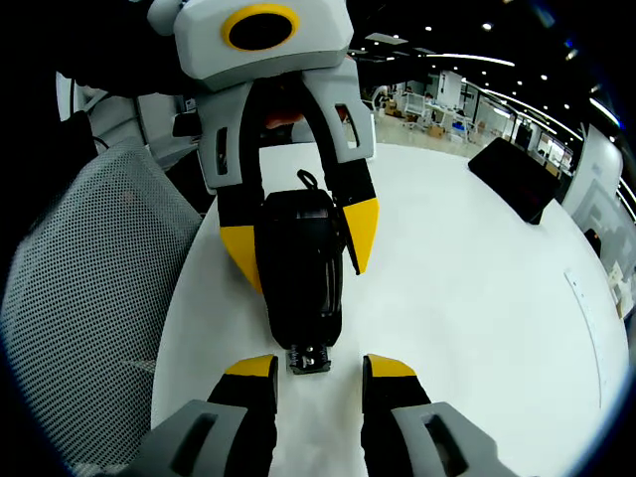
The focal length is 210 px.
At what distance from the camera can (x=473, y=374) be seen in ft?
0.360

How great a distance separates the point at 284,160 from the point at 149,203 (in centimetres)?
27.4

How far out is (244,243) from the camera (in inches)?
4.51

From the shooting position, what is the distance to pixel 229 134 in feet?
0.312

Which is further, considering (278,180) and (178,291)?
(278,180)

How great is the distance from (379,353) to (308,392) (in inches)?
2.18

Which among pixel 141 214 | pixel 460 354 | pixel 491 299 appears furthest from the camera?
pixel 141 214

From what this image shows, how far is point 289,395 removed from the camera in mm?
113

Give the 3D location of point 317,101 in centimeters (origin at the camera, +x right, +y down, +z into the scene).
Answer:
(-0.1, -7.7, 8.9)

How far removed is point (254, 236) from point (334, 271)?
0.155 feet

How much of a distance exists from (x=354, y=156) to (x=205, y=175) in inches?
3.30

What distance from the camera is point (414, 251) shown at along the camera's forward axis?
0.194 metres

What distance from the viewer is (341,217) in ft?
0.381

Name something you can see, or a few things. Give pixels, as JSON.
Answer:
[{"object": "hook", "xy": [302, 175]}]

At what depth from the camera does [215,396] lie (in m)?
0.060

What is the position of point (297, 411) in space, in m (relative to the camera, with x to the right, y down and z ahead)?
(-0.014, 0.102, 0.105)

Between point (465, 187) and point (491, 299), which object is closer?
point (491, 299)

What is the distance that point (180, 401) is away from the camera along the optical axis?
0.322ft
